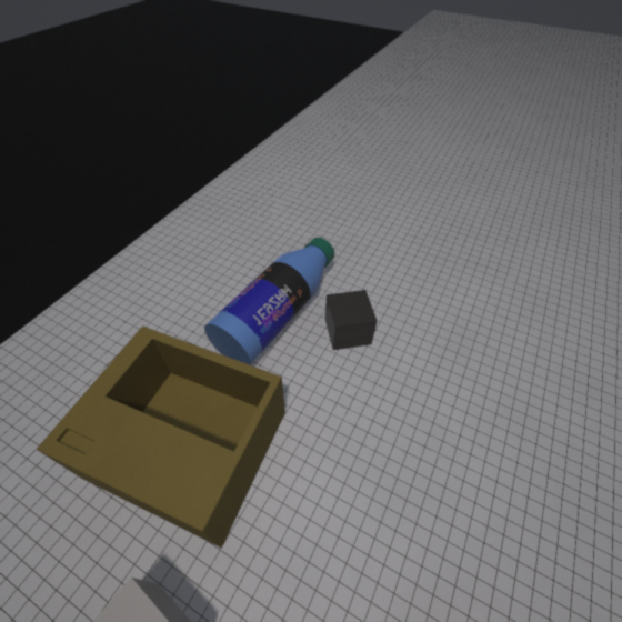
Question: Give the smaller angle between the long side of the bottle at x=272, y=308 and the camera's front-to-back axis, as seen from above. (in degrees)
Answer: 33°

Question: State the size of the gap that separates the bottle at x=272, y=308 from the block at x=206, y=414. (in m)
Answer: 0.020 meters

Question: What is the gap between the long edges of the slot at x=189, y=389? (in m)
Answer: 0.050 meters

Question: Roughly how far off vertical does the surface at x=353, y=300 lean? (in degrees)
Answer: 90°

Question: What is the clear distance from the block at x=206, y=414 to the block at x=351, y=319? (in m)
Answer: 0.072 meters

